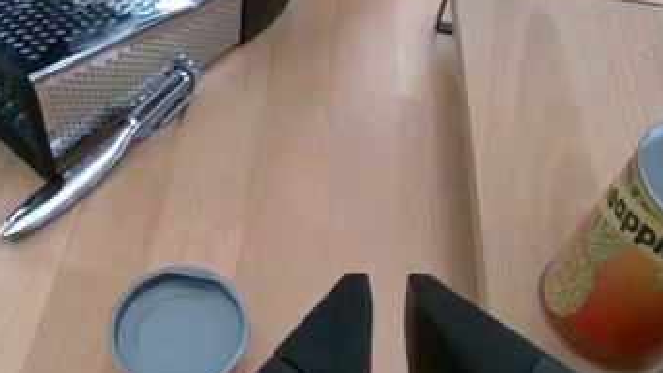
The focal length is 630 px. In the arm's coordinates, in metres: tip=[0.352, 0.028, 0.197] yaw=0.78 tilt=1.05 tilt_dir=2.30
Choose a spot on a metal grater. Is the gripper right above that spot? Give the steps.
Metal grater: pixel (78, 43)
Spot straight below the gripper: below the image
Error right in the image: about -0.136 m
Error up in the image: about 0.232 m
Image right, in the arm's axes = (cos(yaw), sin(yaw)) = (cos(0.78), sin(0.78)) = (0.711, 0.703)
Image up, in the arm's axes = (-sin(yaw), cos(yaw)) = (-0.703, 0.711)
Move = error right * image right + error up * image up = -0.136 * (0.711, 0.703) + 0.232 * (-0.703, 0.711) = (-0.260, 0.069) m
Target = tip + move = (0.352, 0.028) + (-0.260, 0.069) = (0.092, 0.097) m
Length of the move = sqrt((-0.260)^2 + 0.069^2) = 0.269 m
Lined up (within 0.02 m)? 0.269 >= 0.02, so no
